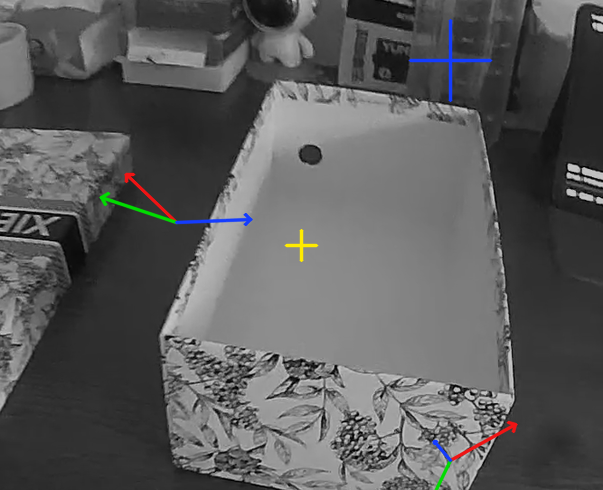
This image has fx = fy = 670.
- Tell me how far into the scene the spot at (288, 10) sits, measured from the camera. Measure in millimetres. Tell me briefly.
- Around 669 millimeters.
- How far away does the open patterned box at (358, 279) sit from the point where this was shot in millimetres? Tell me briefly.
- Looks like 452 millimeters.
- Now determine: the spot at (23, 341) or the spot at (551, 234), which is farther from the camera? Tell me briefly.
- It's the spot at (551, 234).
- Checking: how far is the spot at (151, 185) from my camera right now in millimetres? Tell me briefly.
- The spot at (151, 185) sits about 540 millimeters away.
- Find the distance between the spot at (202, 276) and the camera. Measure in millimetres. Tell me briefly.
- Approximately 341 millimeters.
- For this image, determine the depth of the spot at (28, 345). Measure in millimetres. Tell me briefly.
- I'd say 383 millimeters.
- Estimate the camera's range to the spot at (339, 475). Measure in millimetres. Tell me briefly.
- Depth: 313 millimeters.
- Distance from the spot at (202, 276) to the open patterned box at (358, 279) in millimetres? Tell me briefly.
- ~141 millimeters
